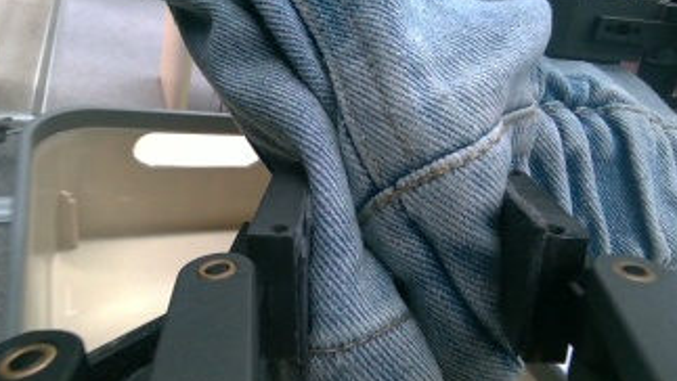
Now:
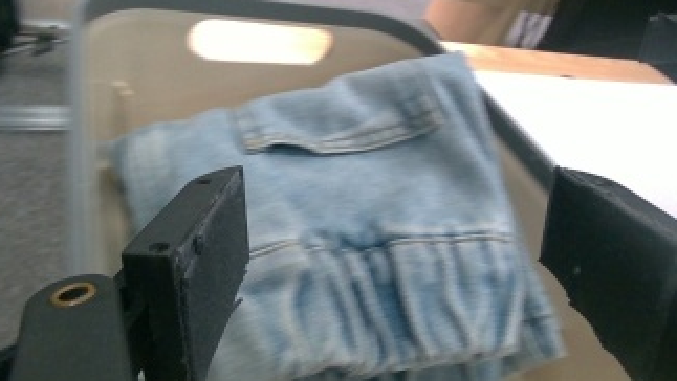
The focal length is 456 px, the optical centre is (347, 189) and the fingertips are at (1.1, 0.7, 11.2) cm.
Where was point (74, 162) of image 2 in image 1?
[17, 259]
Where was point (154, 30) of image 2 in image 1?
[98, 146]
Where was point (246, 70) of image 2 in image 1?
[186, 174]
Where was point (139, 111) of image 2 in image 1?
[80, 217]
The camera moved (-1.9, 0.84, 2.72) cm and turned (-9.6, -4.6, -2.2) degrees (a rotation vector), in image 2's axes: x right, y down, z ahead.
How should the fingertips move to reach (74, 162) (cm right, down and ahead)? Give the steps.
In image 1: (17, 259)
Lens distortion: small
Without the rotation = (17, 259) rotated by (9.6, 4.6, 2.2) degrees = (72, 169)
Shift in y = 169 − 162 = 7 px, too small to triangulate
Depth by eye ≈ 13.8 cm
Right of the camera = (x − centre x) × depth / focal length = (74 − 347) × 13.8 / 456 = -8.3 cm
Down from the camera = (y − centre y) × depth / focal length = (162 − 189) × 13.8 / 456 = -0.8 cm
Offset = (right, down, depth) − fingertips = (-8.3, -0.8, 13.8) − (1.1, 0.7, 11.2) = (-9.4, -1.5, 2.6) cm
Would the fingertips close on that exact spot? no
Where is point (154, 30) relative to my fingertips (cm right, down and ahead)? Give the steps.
In image 1: (98, 146)
Lens distortion: small
Without the rotation = (98, 146) rotated by (9.6, 4.6, 2.2) degrees = (140, 61)
Shift in y = 61 − 30 = 31 px
Pixels from centre = 61 − 189 = -128 px
Depth = (focal length × move down − pixels from centre × move ahead) / shift = (456 × 0.84 − (-128) × 2.72) / 31 = (383.04 − (-348.16)) / 31 = 731.2 / 31 = 23.6 cm
Right of the camera = (x − centre x) × depth / focal length = (154 − 347) × 23.6 / 456 = -10.0 cm
Down from the camera = (y − centre y) × depth / focal length = (30 − 189) × 23.6 / 456 = -8.2 cm
Offset = (right, down, depth) − fingertips = (-10.0, -8.2, 23.6) − (1.1, 0.7, 11.2) = (-11.1, -8.9, 12.4) cm
Would the fingertips close on that exact spot? no
